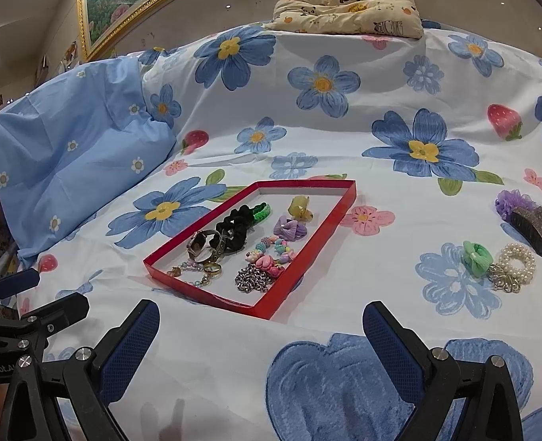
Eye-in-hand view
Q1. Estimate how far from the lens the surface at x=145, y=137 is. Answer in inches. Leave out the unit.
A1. 28

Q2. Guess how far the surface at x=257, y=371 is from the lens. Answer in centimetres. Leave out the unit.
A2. 15

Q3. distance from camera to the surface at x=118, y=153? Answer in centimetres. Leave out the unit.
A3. 63

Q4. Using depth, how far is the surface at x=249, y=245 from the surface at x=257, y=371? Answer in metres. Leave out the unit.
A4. 0.21

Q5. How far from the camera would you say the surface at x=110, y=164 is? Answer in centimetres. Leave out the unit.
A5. 61

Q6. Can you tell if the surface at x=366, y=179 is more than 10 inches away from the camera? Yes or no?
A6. Yes.

